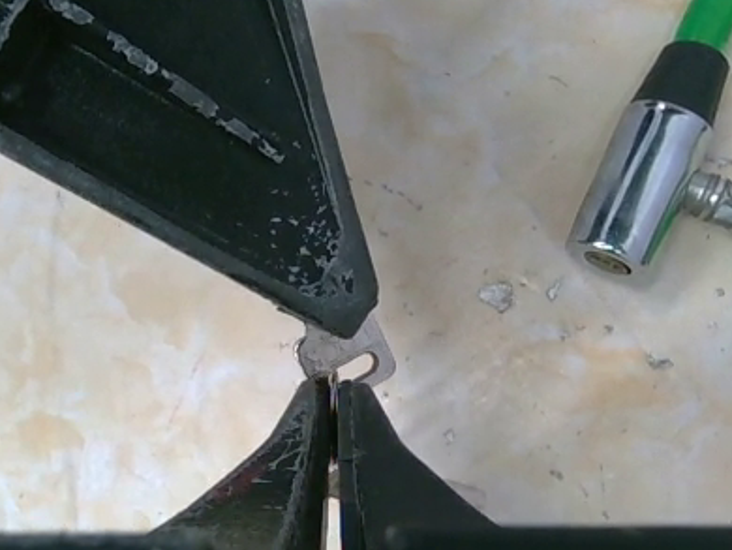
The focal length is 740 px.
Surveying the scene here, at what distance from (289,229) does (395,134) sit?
0.279 feet

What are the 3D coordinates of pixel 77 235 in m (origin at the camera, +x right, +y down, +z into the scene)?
(-0.091, -0.012, 0.232)

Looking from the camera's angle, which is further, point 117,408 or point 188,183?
point 117,408

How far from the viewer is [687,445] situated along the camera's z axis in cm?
17.8

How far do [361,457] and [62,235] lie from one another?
6.60 inches

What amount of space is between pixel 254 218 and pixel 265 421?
89 millimetres

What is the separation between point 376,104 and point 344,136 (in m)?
0.013

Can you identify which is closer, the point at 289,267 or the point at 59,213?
the point at 289,267

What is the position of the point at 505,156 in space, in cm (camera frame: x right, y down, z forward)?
(3.8, -3.2, 20.2)

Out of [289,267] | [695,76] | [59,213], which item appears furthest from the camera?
[59,213]

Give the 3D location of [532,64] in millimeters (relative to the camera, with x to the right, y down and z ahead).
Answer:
(46, -58, 206)

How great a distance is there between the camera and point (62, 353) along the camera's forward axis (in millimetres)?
225

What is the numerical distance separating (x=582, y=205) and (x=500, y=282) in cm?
3.0

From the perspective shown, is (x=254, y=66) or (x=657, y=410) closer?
(x=254, y=66)

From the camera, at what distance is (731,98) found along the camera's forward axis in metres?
0.191

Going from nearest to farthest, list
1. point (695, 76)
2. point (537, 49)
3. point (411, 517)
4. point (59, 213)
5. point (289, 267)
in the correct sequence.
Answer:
1. point (411, 517)
2. point (289, 267)
3. point (695, 76)
4. point (537, 49)
5. point (59, 213)

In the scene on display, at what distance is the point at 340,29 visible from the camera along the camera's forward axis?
0.222 meters

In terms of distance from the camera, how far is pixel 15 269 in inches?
9.27

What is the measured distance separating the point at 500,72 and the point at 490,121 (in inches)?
0.57

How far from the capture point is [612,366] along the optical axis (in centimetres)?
18.5

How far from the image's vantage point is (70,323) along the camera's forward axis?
0.227 metres

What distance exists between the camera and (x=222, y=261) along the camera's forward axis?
13.2cm

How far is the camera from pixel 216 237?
0.131 metres
